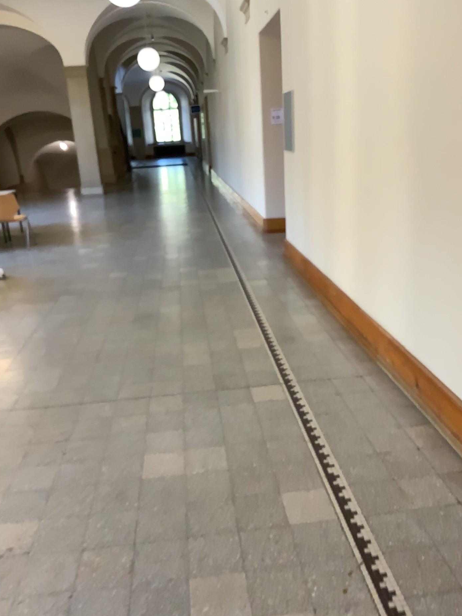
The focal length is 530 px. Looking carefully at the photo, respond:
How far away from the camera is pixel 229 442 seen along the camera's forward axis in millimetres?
2692

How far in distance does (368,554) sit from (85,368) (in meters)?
2.30

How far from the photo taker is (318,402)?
3006mm

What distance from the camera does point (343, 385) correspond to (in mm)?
3174

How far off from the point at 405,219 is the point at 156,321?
7.48 ft

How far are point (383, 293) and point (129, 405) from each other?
1723 mm

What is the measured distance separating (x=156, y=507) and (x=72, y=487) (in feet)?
1.41

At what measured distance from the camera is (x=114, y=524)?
7.11 ft

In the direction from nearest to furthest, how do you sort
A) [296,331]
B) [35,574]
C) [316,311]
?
1. [35,574]
2. [296,331]
3. [316,311]

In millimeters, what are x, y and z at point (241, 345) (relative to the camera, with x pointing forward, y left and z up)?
(3865, -77, -275)

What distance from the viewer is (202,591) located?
1.82m

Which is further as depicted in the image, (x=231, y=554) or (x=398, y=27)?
(x=398, y=27)

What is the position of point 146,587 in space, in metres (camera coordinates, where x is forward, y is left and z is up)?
(1.86, 0.29, -0.97)

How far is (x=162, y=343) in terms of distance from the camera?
13.1 feet

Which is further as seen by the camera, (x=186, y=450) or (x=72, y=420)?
(x=72, y=420)

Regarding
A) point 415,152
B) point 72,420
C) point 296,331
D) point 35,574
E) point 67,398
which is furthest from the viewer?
point 296,331

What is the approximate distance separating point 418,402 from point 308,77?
318 centimetres

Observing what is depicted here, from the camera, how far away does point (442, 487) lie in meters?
2.25

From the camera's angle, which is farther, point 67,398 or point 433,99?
point 67,398

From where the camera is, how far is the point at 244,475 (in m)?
2.43

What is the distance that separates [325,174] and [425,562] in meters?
3.20

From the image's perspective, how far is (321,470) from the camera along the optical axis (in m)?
2.42

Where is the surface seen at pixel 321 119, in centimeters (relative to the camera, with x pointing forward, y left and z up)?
(442, -75, 157)
